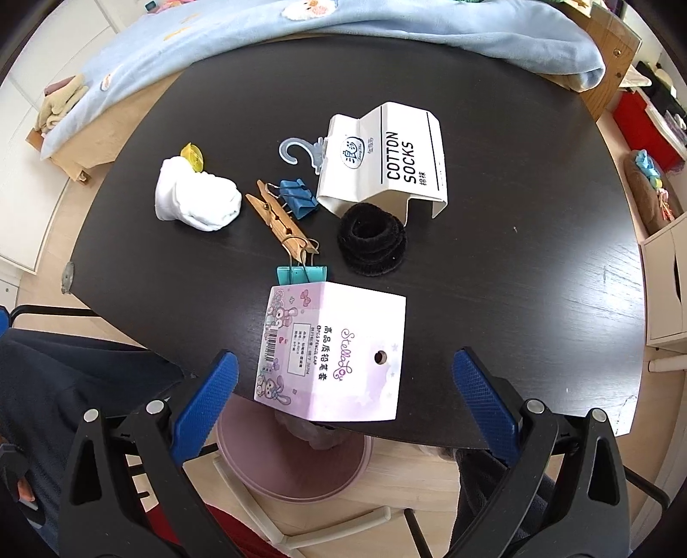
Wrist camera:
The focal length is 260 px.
Would the point at (x=229, y=477) be farther from the viewpoint than the point at (x=308, y=147)? True or false?
Answer: True
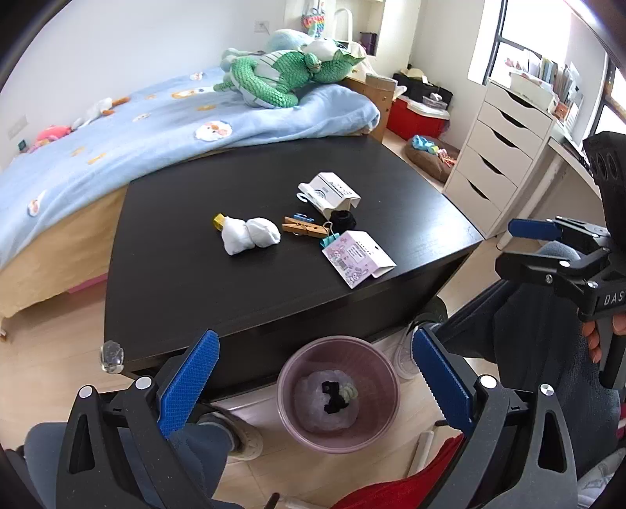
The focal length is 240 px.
Would the point at (x=234, y=410) be farther from the viewpoint than the point at (x=450, y=81)? True or false?
Answer: False
